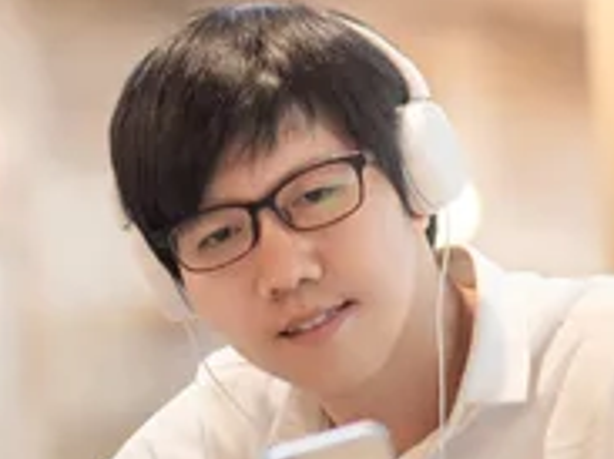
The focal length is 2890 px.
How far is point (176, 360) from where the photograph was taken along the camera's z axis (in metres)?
9.86

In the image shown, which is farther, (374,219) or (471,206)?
(471,206)

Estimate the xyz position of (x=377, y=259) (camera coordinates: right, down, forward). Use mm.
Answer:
(54, 23, 2211)

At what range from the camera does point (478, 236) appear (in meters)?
10.3

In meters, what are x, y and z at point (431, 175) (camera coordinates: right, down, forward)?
(0.10, -0.04, 2.25)

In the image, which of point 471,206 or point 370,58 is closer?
point 370,58

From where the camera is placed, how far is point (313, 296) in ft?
7.17

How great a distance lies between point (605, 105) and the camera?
346 cm

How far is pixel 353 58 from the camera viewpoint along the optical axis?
2.26 m

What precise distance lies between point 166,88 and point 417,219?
0.23 metres

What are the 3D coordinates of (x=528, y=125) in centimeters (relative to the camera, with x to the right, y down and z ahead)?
(85, -40, 1113)

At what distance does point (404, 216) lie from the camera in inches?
89.2

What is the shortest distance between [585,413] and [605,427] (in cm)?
2

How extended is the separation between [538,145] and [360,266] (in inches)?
355

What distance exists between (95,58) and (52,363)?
1.02 meters

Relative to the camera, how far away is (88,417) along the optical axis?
30.9ft

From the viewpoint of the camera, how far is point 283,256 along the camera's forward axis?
2.17 m

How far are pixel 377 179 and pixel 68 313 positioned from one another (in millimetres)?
7207

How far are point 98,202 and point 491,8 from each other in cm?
216

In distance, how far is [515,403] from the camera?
2266 mm
